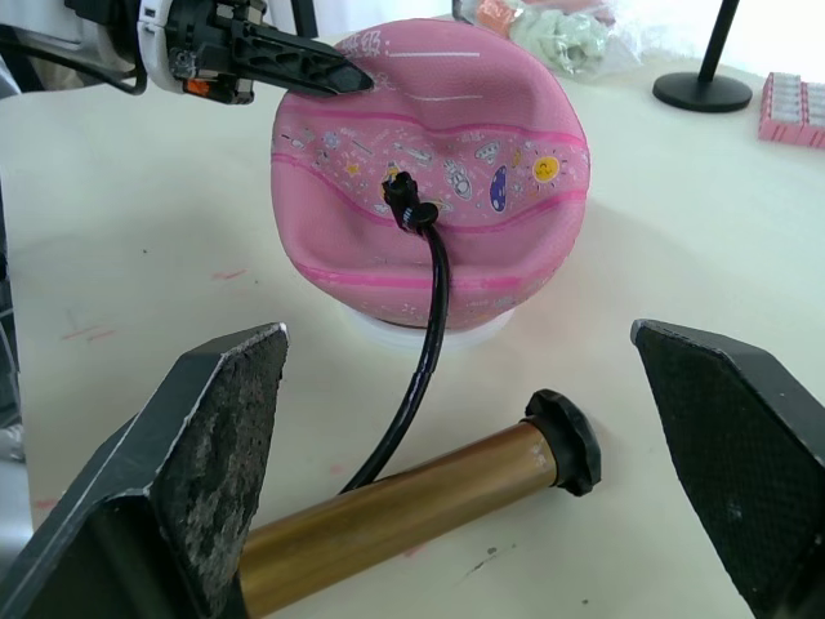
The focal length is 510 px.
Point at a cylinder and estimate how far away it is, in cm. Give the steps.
Pixel: (328, 542)
Endpoints: (241, 581), (547, 442)
Size in the image = √((547 − 241)² + (581 − 442)²) = 336 px
Actual size ≈ 12.7 cm
Distance = focal length × actual size / size in the image = 510 × 12.7 / 336 = 19.3 cm
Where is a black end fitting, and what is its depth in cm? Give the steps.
Pixel: (557, 418)
Endpoints: (541, 389), (590, 492)
Size in the image = √((590 − 541)² + (492 − 389)²) = 114 px
Actual size ≈ 4.6 cm
Distance = focal length × actual size / size in the image = 510 × 4.6 / 114 = 20.6 cm
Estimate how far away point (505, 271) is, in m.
0.228
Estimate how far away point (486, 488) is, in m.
0.203
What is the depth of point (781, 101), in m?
0.492
